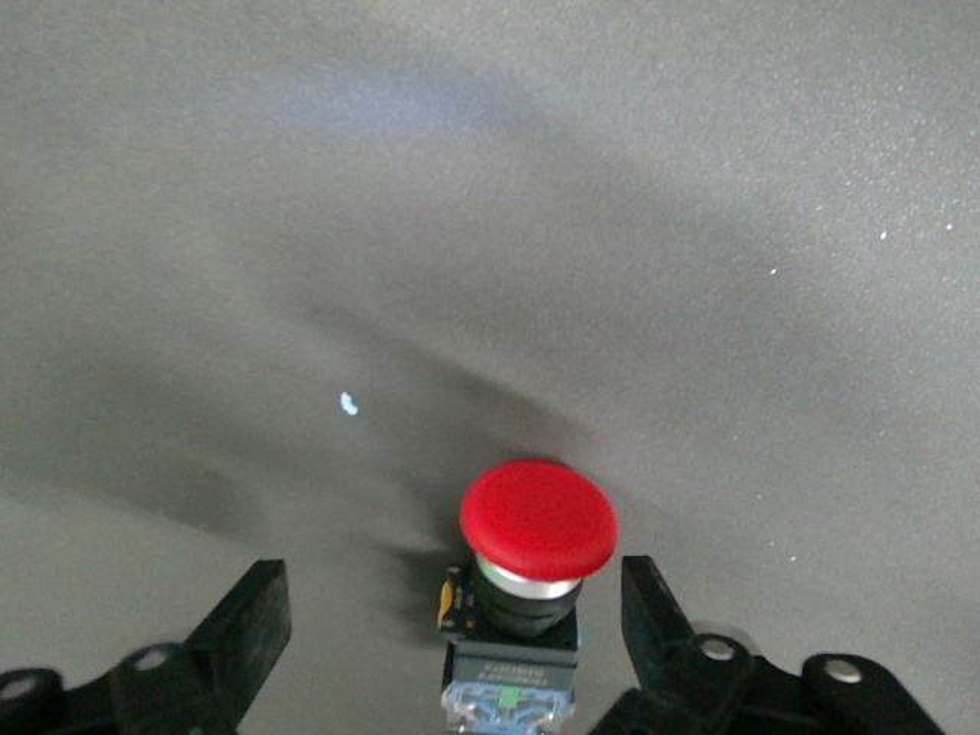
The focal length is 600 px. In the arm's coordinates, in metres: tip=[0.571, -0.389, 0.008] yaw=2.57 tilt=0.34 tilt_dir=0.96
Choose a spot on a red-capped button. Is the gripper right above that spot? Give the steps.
Red-capped button: at (536, 519)
Going straight down, the gripper lands at: (457, 598)
Error right in the image ~ 0.021 m
Error up in the image ~ 0.036 m
Image right, in the arm's axes = (cos(yaw), sin(yaw)) = (cos(2.57), sin(2.57)) = (-0.841, 0.541)
Image up, in the arm's axes = (-sin(yaw), cos(yaw)) = (-0.541, -0.841)
Move = error right * image right + error up * image up = 0.021 * (-0.841, 0.541) + 0.036 * (-0.541, -0.841) = (-0.037, -0.019) m
Goal = tip + move = (0.571, -0.389) + (-0.037, -0.019) = (0.534, -0.408) m
Distance to move = sqrt((-0.037)**2 + (-0.019)**2) = 0.042 m
Lined up (within 0.02 m)? 0.042 >= 0.02, so no
